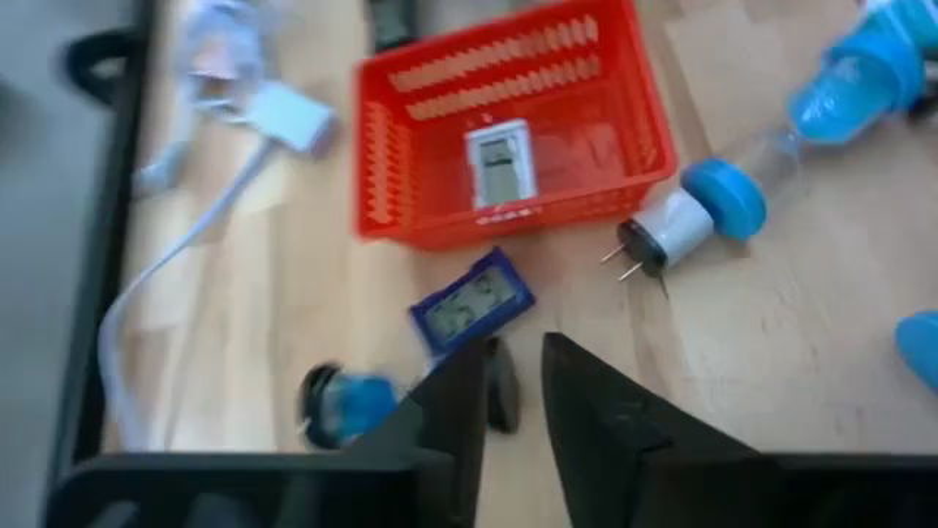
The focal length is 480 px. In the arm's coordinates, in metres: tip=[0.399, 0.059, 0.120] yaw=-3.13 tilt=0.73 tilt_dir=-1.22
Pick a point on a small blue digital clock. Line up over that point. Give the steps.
Small blue digital clock: at (466, 310)
Going straight down, the gripper lands at: (575, 393)
Offset right in the picture: about -0.053 m
Offset up in the picture: about 0.043 m
Picture right, in the arm's axes = (cos(yaw), sin(yaw)) = (cos(-3.13), sin(-3.13)) = (-1.000, -0.012)
Picture up, in the arm's axes = (-sin(yaw), cos(yaw)) = (0.012, -1.000)
Move = offset right * picture right + offset up * picture up = -0.053 * (-1.000, -0.012) + 0.043 * (0.012, -1.000) = (0.054, -0.042) m
Target = tip + move = (0.399, 0.059) + (0.054, -0.042) = (0.453, 0.017) m
Length of the move = sqrt(0.054^2 + (-0.042)^2) = 0.068 m
Lined up to begin with (within 0.02 m)? 0.068 >= 0.02, so no
